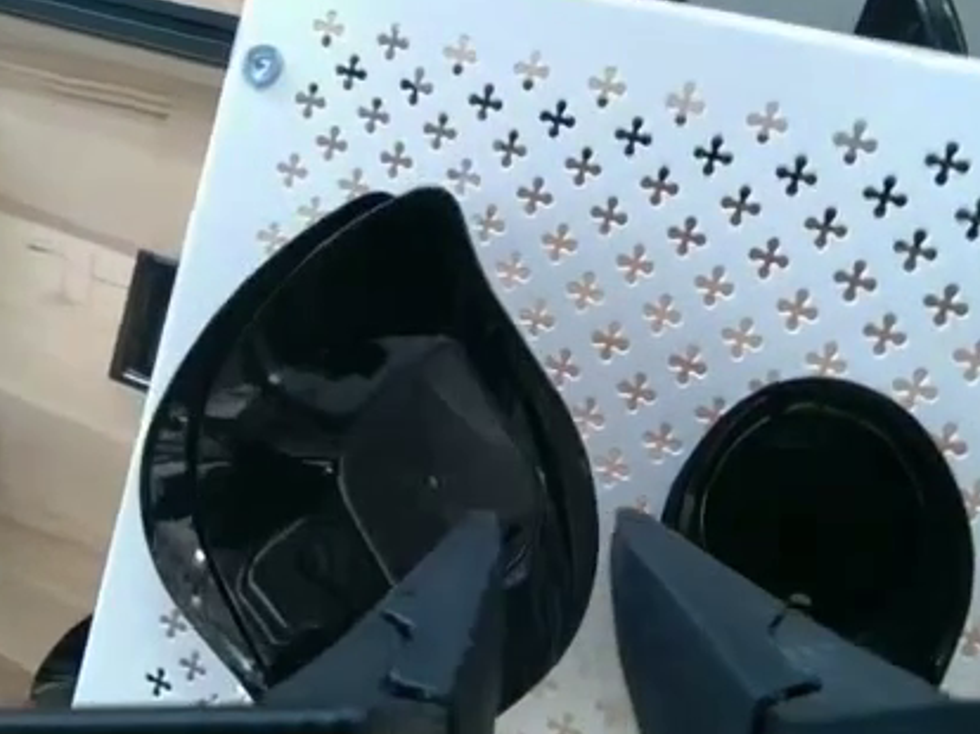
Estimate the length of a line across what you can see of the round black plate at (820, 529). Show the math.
Real size ≈ 4.8 cm
Edges: (715, 427), (971, 580)
Apparent size = √((971 - 715)² + (580 - 427)²) = 298 px
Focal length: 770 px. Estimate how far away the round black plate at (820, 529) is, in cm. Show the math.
Depth = focal length · real size / apparent size = 770 · 4.8 / 298 = 12.4 cm
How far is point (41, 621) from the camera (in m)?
0.395
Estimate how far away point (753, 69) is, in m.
0.145
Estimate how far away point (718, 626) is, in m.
0.070
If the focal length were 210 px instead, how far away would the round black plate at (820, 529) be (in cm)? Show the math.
Depth = focal length · real size / apparent size = 210 · 4.8 / 298 = 3.4 cm
